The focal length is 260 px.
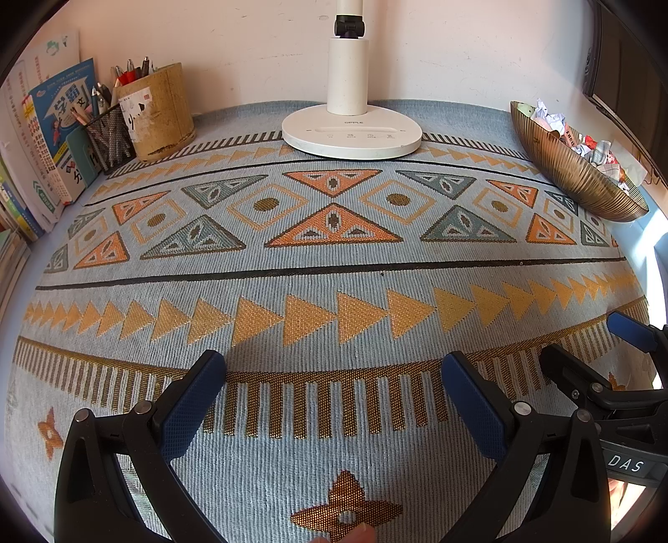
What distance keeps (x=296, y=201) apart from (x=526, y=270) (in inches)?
6.62

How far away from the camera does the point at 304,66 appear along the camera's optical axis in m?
0.244

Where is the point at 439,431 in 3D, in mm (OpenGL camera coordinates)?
(45, -63, -87)

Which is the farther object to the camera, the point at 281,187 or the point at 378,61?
the point at 378,61

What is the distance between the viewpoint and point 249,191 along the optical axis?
18.4cm

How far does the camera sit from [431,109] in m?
0.281

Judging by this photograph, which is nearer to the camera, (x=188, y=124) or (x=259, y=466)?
(x=259, y=466)

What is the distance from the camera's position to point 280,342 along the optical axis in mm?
113

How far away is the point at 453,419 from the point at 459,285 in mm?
74

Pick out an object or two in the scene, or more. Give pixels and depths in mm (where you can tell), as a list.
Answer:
- round tan cup (163, 113): 215 mm
- black mesh cup (110, 140)

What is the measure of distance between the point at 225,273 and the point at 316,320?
6.0 centimetres

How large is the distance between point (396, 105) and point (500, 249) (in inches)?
9.98

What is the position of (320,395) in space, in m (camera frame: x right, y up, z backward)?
(-0.004, -0.048, -0.099)

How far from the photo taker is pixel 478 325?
4.59 inches

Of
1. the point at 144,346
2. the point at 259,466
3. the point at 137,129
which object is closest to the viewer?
the point at 259,466

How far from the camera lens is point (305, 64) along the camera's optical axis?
242 millimetres

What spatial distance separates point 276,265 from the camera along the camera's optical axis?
0.140 meters

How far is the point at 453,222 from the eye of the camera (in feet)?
0.538
